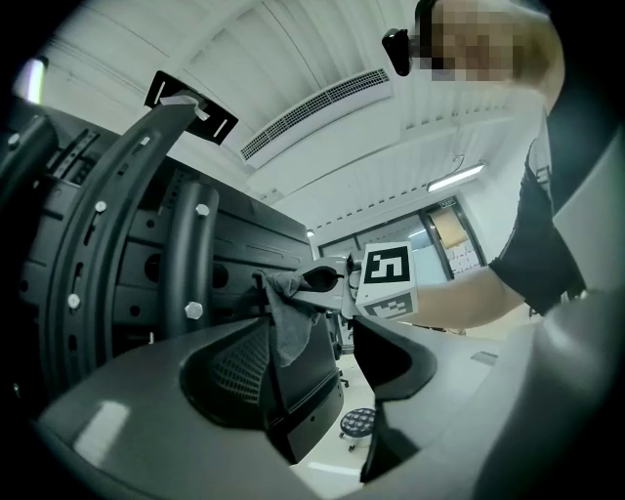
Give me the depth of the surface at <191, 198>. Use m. 0.124
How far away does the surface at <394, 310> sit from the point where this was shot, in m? 0.152
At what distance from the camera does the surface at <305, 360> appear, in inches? 13.0
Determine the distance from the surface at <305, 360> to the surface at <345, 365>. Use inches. 112.6
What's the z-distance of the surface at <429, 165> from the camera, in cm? 201.5
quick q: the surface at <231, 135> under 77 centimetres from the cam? no
